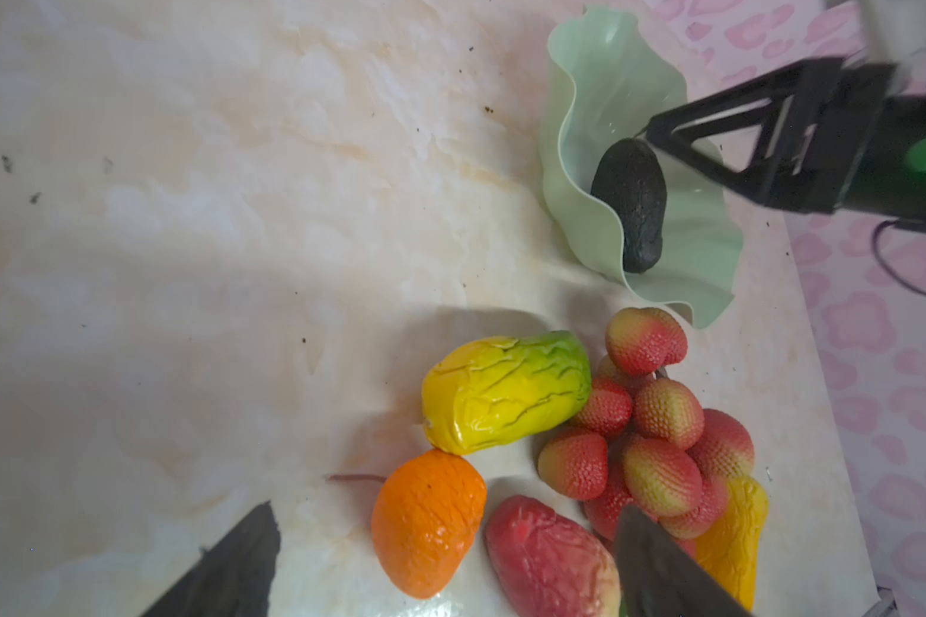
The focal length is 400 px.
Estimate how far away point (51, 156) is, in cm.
14.1
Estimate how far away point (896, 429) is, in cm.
58.0
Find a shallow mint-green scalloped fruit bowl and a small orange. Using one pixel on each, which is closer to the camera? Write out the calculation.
Shallow mint-green scalloped fruit bowl: pixel (613, 82), depth ~ 32.9 cm
Small orange: pixel (428, 514), depth ~ 15.1 cm
Comparison: 15.1 < 32.9
Closer to the camera: small orange
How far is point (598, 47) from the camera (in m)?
0.298
